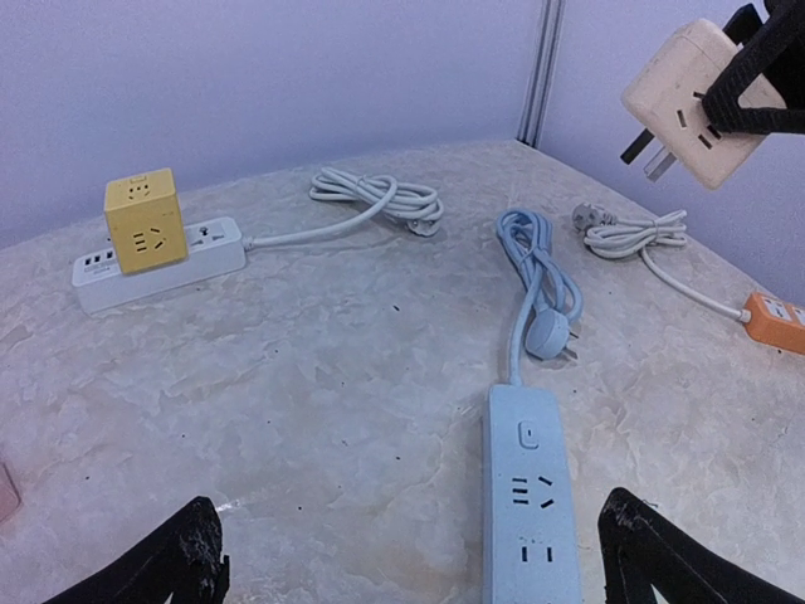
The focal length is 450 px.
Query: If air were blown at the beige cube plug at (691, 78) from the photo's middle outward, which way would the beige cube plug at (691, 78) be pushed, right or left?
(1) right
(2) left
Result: (1)
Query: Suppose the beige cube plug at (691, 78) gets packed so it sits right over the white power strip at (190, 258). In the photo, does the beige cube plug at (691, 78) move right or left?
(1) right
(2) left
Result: (2)
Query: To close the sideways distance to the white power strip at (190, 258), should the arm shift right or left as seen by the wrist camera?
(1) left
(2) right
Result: (1)
